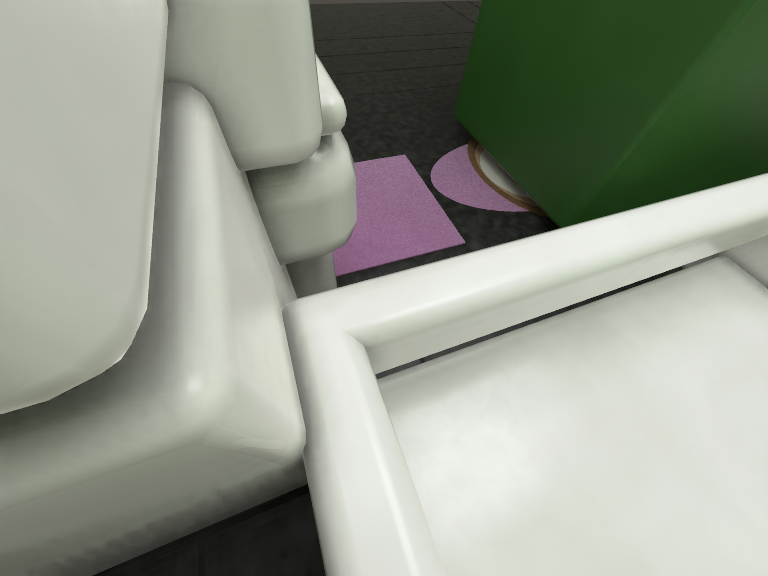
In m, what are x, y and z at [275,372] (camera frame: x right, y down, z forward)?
(-0.075, 0.058, 0.199)

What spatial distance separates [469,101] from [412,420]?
4.807 ft

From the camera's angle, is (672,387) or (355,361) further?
(672,387)

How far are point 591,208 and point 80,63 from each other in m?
1.267

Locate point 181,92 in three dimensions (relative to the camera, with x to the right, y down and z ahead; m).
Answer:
(-0.153, -0.147, 0.217)

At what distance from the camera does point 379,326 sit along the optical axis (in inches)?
12.66

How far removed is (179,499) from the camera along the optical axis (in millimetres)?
202

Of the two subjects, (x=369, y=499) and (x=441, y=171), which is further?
(x=441, y=171)

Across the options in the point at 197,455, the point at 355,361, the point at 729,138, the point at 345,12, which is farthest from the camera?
the point at 345,12

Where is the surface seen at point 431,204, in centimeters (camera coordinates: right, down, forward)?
(19.9, -34.9, 120.4)

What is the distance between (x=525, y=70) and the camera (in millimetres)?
1060

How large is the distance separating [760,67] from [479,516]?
1257 millimetres

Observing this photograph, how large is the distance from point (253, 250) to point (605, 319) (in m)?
0.794

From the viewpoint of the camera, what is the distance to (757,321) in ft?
2.361

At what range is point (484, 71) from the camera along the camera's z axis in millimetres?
1246

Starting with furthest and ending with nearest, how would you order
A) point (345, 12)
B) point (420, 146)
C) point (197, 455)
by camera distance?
point (345, 12) → point (420, 146) → point (197, 455)

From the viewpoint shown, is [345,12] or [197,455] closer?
[197,455]

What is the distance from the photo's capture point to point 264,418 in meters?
0.152

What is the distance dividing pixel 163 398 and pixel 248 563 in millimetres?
734

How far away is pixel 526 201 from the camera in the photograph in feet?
4.163

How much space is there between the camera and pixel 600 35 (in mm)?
811

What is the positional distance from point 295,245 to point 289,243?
11 millimetres

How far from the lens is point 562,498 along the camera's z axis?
49.1 centimetres
